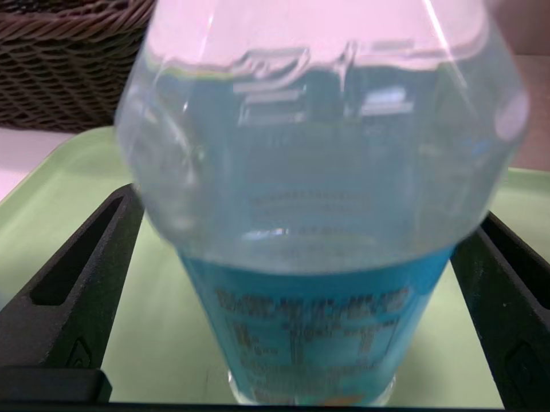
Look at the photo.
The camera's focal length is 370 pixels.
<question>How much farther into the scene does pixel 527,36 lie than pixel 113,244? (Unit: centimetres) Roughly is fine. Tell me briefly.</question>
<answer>Pixel 527,36 sits 21 cm further back.</answer>
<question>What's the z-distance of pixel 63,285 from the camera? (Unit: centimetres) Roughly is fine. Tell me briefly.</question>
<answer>Maybe 8 cm.</answer>
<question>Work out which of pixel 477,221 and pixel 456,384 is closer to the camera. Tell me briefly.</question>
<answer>Looks like pixel 477,221.</answer>
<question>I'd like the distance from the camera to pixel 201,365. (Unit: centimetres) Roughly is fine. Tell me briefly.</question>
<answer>Pixel 201,365 sits about 15 cm away.</answer>
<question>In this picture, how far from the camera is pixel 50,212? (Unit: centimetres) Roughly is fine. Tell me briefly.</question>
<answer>Approximately 22 cm.</answer>
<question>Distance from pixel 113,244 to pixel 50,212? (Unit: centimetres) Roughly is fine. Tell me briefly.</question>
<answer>17 cm</answer>
